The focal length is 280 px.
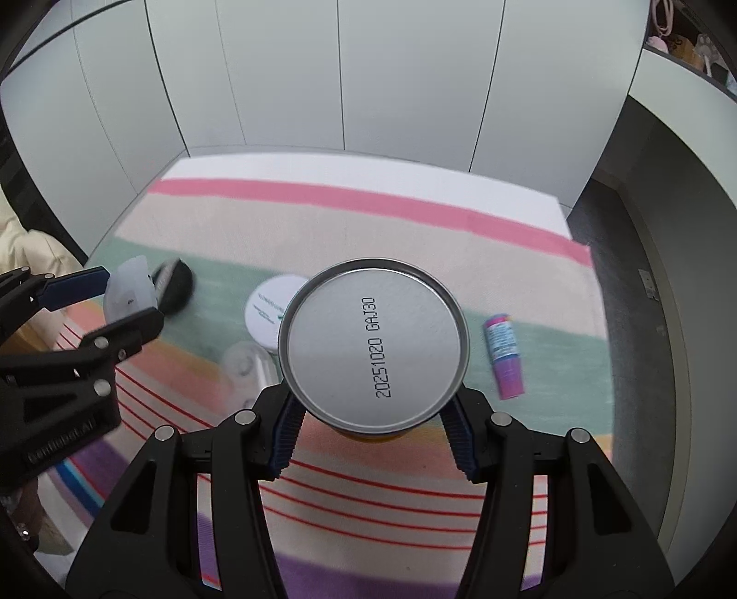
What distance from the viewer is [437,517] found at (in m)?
0.125

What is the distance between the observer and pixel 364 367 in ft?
0.236

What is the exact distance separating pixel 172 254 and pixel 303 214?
139 mm

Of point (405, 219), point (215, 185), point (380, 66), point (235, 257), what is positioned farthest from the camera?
point (380, 66)

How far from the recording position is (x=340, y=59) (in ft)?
2.193

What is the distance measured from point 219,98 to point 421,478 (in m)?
1.319

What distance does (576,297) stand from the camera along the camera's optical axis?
8.11 inches

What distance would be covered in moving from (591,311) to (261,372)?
0.890ft

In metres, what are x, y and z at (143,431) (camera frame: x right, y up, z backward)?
(-0.168, -0.105, -0.141)

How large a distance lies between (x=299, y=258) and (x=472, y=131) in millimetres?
825

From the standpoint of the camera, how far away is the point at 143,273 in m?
0.136

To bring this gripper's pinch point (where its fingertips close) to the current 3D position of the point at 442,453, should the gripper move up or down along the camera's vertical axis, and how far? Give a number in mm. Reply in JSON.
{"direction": "down", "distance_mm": 61}

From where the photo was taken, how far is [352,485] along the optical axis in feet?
0.451

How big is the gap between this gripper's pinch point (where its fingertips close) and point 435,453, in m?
0.074

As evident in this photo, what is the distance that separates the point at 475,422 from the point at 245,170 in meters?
0.342

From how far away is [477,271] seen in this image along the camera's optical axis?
219 millimetres

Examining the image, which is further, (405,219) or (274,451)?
(405,219)

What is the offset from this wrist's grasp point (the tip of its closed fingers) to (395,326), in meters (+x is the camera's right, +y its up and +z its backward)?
(0.006, 0.027, 0.051)

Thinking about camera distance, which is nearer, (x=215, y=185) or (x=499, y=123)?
(x=215, y=185)

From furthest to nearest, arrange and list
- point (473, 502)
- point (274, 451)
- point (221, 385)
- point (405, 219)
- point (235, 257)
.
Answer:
point (405, 219)
point (235, 257)
point (221, 385)
point (473, 502)
point (274, 451)

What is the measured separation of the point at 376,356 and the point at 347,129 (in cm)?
101.5

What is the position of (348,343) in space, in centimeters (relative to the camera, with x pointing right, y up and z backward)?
(-0.6, -1.4, -7.5)

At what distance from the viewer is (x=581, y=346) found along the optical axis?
18.1cm

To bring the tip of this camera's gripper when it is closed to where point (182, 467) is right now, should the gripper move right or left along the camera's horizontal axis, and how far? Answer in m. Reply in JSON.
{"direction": "left", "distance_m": 0.053}

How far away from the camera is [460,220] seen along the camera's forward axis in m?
0.250

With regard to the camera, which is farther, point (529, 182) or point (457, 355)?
point (529, 182)

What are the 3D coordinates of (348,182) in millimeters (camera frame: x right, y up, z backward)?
(-23, 112, -278)
